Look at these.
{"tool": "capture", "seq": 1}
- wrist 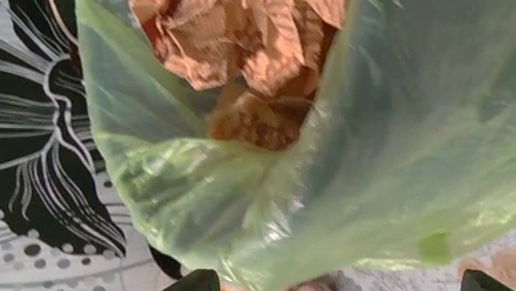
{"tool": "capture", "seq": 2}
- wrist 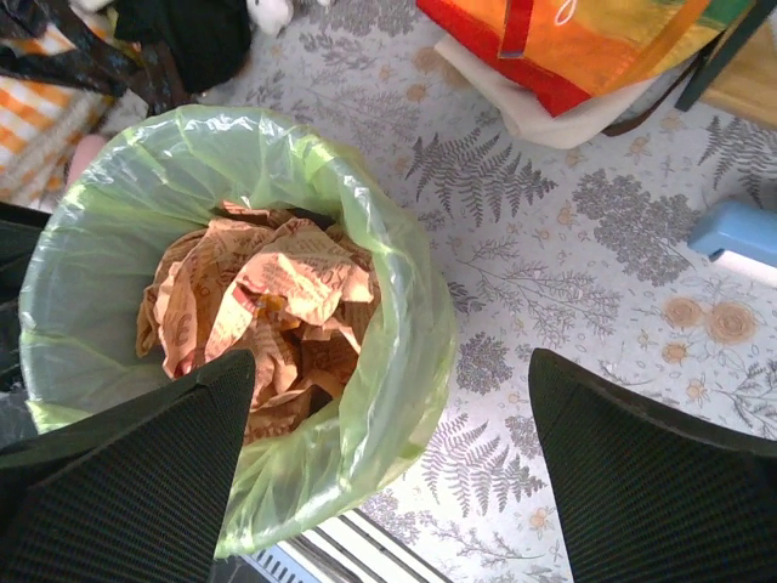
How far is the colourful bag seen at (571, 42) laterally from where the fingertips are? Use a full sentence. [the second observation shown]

The side-to-side move that centers the gripper on the colourful bag seen at (571, 42) is 17 cm to the right.

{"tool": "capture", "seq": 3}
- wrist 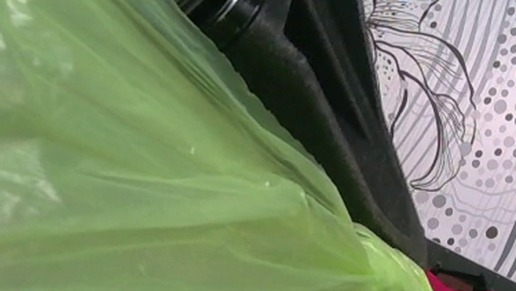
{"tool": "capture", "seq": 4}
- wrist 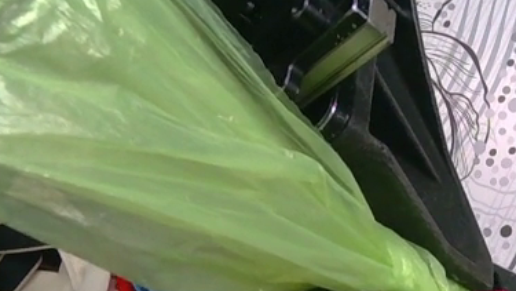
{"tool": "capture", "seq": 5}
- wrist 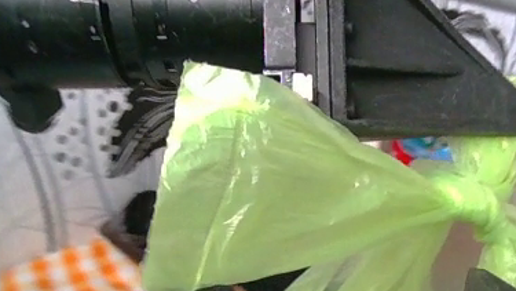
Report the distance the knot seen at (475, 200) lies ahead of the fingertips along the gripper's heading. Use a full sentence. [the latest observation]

Looking down the gripper's axis, the fingertips are behind the knot seen at (475, 200) by 4 cm.

